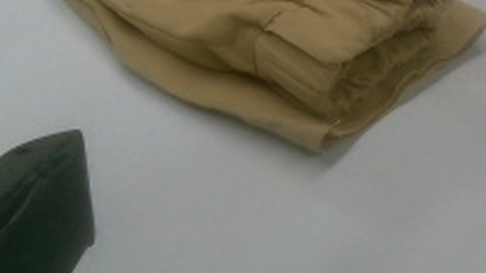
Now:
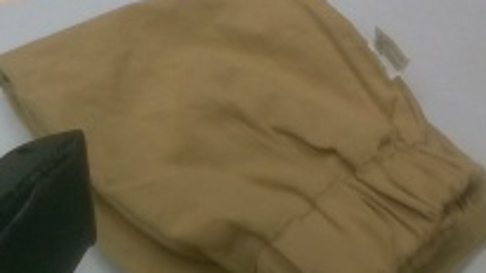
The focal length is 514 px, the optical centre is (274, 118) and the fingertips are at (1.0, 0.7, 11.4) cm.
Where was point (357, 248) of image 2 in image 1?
[337, 24]
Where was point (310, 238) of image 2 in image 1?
[297, 21]
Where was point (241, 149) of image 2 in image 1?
out of view
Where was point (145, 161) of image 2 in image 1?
[160, 0]
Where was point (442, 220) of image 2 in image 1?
[413, 8]
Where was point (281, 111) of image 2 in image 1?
out of view
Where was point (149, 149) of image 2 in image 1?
out of view
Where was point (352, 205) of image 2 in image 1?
[335, 1]
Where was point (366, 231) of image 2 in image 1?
[346, 14]
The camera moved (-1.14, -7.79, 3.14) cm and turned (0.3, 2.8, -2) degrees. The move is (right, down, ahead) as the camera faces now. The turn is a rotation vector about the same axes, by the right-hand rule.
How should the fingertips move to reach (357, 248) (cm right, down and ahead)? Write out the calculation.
Same point in image 1: (337, 24)
Lens distortion: small
With the camera's turn undone = (337, 24) rotated by (-0.3, -2.8, 2) degrees = (315, 29)
Parallax in y = 29 - 248 = -219 px
Pixels from centre = 29 - 118 = -89 px
Depth = (focal length * move down - pixels from centre * move ahead) / parallax = (514 * (-7.79) - (-89) * 3.14) / (-219) = (-4004.06 - (-279.46)) / (-219) = -3724.6 / (-219) = 17.0 cm
Right of the camera = (x - centre x) * depth / focal length = (357 - 274) * 17.0 / 514 = 2.7 cm
Down from the camera = (y - centre y) * depth / focal length = (248 - 118) * 17.0 / 514 = 4.3 cm
From the fingertips = (right, down, depth) - fingertips = (2.7, 4.3, 17.0) - (1.0, 0.7, 11.4) = (1.7, 3.6, 5.6) cm
Between the fingers? no
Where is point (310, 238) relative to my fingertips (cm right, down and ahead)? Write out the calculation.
Same point in image 1: (297, 21)
Lens distortion: small
With the camera's turn undone = (297, 21) rotated by (-0.3, -2.8, 2) degrees = (275, 24)
Parallax in y = 24 - 238 = -214 px
Pixels from centre = 24 - 118 = -94 px
Depth = (focal length * move down - pixels from centre * move ahead) / parallax = (514 * (-7.79) - (-94) * 3.14) / (-214) = (-4004.06 - (-295.16)) / (-214) = -3708.9 / (-214) = 17.3 cm
Right of the camera = (x - centre x) * depth / focal length = (310 - 274) * 17.3 / 514 = 1.2 cm
Down from the camera = (y - centre y) * depth / focal length = (238 - 118) * 17.3 / 514 = 4.0 cm
From the fingertips = (right, down, depth) - fingertips = (1.2, 4.0, 17.3) - (1.0, 0.7, 11.4) = (0.2, 3.3, 5.9) cm
Between the fingers? no
